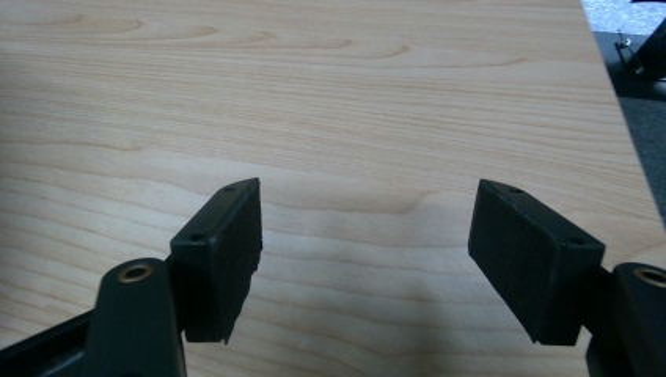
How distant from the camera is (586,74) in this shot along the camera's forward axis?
0.182 meters

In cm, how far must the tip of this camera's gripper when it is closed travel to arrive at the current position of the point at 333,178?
4.0

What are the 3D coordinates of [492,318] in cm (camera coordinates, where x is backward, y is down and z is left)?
(-11.8, 4.5, -5.6)

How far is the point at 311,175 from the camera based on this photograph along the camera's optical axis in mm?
151

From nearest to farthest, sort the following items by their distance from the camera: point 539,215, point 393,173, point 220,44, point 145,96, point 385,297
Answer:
point 539,215
point 385,297
point 393,173
point 145,96
point 220,44

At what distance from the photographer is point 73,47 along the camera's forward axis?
204mm

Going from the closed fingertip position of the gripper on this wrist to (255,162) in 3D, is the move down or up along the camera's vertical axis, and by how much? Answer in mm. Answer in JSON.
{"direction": "up", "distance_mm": 18}

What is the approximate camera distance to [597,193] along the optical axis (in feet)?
0.470

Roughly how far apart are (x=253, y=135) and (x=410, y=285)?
0.321 ft

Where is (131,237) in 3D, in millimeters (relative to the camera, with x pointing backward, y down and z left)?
(-137, 20, 81)

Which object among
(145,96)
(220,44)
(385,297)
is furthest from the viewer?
(220,44)

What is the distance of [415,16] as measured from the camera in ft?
0.699

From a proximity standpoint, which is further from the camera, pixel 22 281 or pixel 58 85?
pixel 58 85

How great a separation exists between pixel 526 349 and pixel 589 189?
0.077 metres

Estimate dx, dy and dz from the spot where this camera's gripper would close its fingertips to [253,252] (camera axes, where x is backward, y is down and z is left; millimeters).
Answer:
(18, 11, 31)

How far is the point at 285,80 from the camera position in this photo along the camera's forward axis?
0.184m

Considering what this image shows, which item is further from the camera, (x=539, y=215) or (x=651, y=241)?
(x=651, y=241)

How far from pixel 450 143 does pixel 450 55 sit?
6.5 centimetres

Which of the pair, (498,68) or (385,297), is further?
(498,68)

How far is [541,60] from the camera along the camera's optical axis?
0.619 ft

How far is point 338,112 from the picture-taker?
0.171m

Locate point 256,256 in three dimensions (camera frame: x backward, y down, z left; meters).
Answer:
(-0.098, 0.020, 0.022)

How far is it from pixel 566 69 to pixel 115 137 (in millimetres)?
237

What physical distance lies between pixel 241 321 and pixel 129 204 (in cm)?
7.2

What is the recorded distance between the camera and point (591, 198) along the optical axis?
0.142 meters

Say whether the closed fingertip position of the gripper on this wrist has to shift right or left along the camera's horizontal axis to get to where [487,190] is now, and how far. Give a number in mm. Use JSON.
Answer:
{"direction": "right", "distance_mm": 33}

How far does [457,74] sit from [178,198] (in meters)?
0.154
